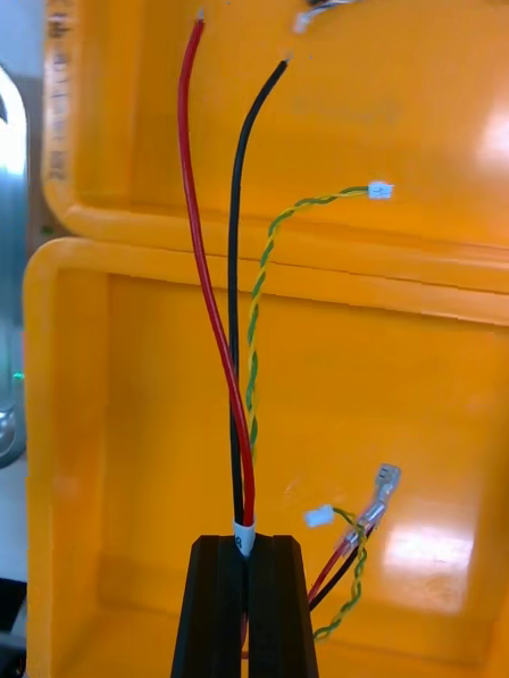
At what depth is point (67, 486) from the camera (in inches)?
10.78

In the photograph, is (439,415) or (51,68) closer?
(51,68)

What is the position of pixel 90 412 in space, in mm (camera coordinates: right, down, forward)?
(-107, 48, 291)

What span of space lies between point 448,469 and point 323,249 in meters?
0.190

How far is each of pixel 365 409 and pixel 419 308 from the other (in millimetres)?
104

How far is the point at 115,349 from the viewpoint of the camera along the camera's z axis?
302mm

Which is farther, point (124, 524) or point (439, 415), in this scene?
point (124, 524)

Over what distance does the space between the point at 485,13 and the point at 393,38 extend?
0.158ft

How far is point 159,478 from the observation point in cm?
32.5

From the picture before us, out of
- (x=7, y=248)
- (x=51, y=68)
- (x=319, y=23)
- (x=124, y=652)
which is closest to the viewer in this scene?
(x=51, y=68)

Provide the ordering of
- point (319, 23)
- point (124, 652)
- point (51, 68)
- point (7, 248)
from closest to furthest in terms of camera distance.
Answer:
point (51, 68), point (319, 23), point (7, 248), point (124, 652)

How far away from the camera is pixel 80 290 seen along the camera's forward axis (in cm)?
25.1

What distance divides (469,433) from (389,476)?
0.198 ft

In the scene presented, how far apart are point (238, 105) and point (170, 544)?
0.307 metres

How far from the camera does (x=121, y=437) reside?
31.9cm

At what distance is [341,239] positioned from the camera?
215mm

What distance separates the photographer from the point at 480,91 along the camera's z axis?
245 mm

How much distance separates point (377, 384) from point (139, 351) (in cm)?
15.9

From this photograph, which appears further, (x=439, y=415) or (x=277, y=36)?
(x=439, y=415)

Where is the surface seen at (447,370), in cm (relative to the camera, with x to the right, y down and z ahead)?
(12.3, 2.0, 28.9)

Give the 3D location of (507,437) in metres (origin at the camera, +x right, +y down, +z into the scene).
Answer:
(0.167, 0.065, 0.297)

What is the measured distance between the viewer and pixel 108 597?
34.7 cm

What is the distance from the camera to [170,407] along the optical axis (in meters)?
0.310
